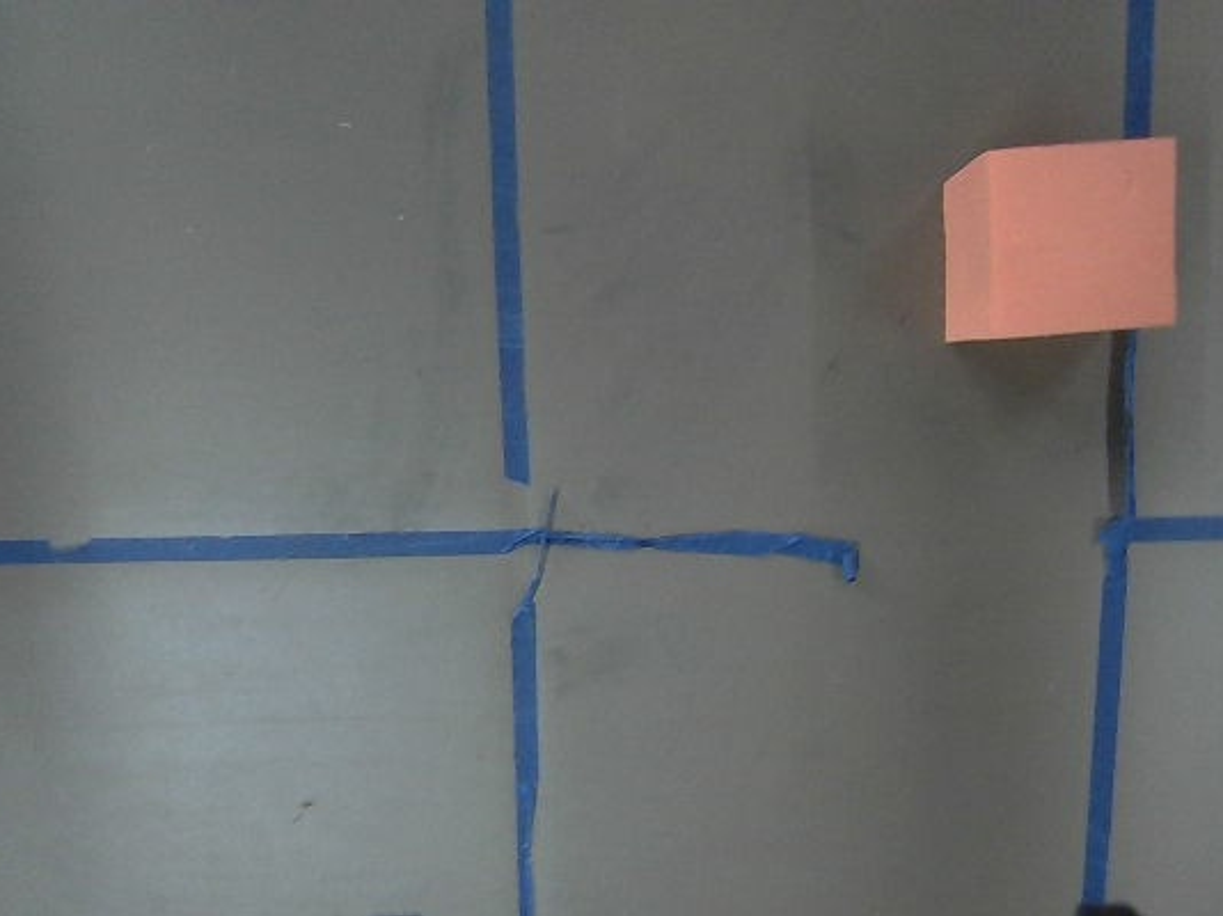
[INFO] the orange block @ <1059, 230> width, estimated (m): 0.08
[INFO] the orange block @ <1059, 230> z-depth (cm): 35
